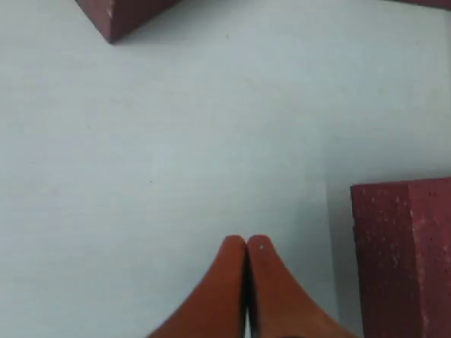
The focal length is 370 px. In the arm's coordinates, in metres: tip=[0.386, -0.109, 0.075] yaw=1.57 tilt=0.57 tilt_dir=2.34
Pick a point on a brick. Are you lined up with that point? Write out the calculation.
Brick: pixel (421, 228)
Going straight down, the gripper lands at: (178, 230)
Error right in the image ≈ 0.113 m
Error up in the image ≈ 0.002 m
Image right, in the arm's axes = (cos(yaw), sin(yaw)) = (cos(1.57), sin(1.57)) = (0.001, 1.000)
Image up, in the arm's axes = (-sin(yaw), cos(yaw)) = (-1.000, 0.001)
Move = error right · image right + error up · image up = 0.113 · (0.001, 1.000) + 0.002 · (-1.000, 0.001) = (-0.002, 0.113) m
Target = tip + move = (0.386, -0.109) + (-0.002, 0.113) = (0.384, 0.004) m
Length of the move = √((-0.002)² + 0.113²) = 0.113 m
Lined up (within 0.02 m)? 0.113 ≥ 0.02, so no
